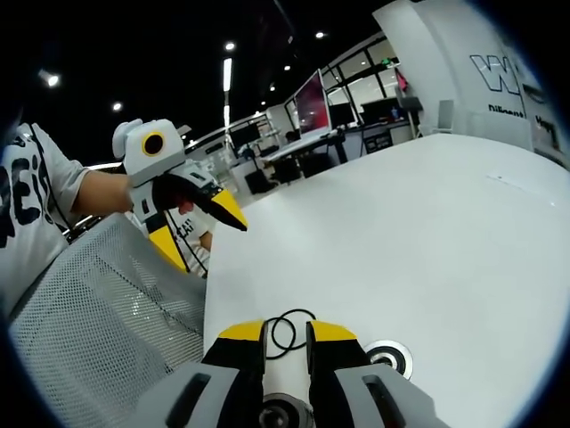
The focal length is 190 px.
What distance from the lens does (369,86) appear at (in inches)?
101.50

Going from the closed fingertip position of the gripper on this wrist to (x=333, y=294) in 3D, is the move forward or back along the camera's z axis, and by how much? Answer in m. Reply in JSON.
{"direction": "forward", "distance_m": 0.046}

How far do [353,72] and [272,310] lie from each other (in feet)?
13.836

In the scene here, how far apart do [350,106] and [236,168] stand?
237.2cm

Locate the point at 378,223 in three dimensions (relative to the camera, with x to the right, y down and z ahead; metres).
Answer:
(0.129, -0.005, 0.243)

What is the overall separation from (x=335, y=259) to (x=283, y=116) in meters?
5.033

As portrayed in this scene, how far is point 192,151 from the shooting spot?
13.925ft

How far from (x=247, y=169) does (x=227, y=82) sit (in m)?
1.766

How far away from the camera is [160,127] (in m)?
0.154

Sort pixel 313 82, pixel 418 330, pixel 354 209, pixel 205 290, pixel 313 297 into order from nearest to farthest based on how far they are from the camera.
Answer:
pixel 418 330 → pixel 313 297 → pixel 205 290 → pixel 354 209 → pixel 313 82

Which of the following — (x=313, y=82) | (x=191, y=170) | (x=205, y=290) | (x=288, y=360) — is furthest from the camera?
(x=313, y=82)

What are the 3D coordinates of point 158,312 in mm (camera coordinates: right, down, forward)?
(-157, 105, 174)

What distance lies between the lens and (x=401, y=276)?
0.154 meters

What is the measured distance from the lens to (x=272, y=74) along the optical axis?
2879 mm

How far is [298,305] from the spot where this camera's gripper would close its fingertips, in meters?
0.053

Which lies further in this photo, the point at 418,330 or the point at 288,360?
the point at 288,360

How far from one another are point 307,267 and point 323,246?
0.041 meters

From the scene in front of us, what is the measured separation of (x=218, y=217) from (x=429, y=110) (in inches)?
97.39

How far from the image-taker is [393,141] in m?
1.759

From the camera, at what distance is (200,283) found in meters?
0.278

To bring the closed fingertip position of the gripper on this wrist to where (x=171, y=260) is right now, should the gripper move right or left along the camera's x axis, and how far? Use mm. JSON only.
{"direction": "left", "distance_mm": 100}

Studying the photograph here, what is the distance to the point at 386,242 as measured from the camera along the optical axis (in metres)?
0.205

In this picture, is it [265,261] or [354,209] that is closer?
[265,261]

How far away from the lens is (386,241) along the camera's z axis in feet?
0.674

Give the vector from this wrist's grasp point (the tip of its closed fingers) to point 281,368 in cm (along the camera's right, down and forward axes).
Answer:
(-0.8, 5.2, -0.6)

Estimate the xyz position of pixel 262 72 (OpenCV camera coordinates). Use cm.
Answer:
(-47.6, -295.7, 270.8)

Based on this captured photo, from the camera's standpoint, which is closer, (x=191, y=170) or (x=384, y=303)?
(x=384, y=303)
